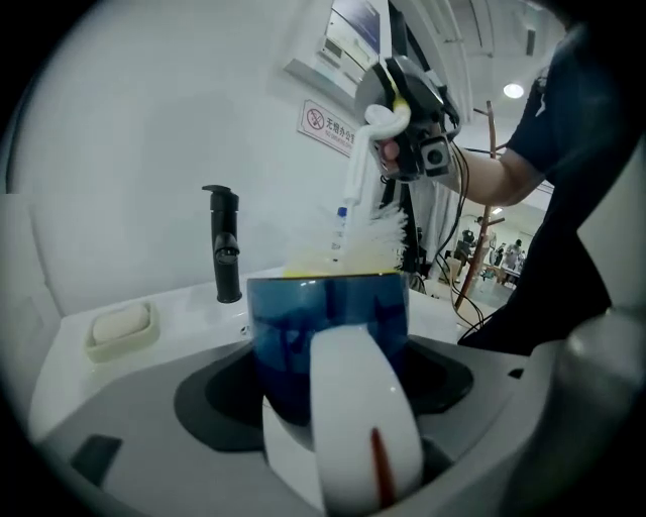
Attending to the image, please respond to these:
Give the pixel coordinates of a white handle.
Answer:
[364, 434]

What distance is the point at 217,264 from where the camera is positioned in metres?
0.211

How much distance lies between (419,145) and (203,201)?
1.190ft

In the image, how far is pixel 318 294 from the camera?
65 mm

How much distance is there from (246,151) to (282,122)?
12.2 centimetres

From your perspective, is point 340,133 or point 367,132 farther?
point 340,133

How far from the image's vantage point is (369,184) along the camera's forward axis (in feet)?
1.861

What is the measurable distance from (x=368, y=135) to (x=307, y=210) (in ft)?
1.098

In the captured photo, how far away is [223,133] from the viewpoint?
218mm

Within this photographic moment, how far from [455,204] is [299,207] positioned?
1.174 meters

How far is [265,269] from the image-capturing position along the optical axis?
383 mm

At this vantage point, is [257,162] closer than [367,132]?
No

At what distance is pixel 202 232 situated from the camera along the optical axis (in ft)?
0.833

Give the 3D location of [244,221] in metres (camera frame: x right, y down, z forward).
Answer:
(-0.180, -0.085, 0.311)

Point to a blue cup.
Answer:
(328, 322)

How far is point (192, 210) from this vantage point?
0.229m

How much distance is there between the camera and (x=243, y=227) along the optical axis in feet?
1.031

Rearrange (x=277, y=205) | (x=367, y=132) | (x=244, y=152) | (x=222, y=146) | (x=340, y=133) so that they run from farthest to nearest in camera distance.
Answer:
(x=340, y=133) → (x=277, y=205) → (x=244, y=152) → (x=222, y=146) → (x=367, y=132)

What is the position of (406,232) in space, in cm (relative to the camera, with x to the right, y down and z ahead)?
(31.4, -10.5, 54.8)
